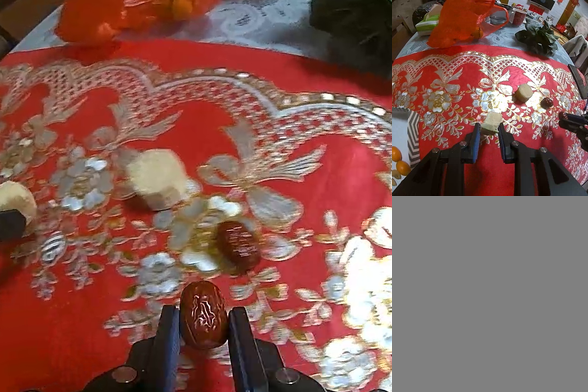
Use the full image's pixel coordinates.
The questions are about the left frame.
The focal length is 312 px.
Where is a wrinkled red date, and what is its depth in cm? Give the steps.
Position in the image: (203, 314)
Endpoints: (198, 281), (209, 350)
Size in pixels = sqrt((209 - 198)^2 + (350 - 281)^2) = 70 px
Real size ≈ 2.7 cm
Distance = focal length * real size / size in pixels = 312 * 2.7 / 70 = 12.0 cm
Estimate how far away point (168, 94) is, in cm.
23.1
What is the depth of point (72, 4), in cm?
25.7
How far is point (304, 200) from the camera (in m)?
0.17
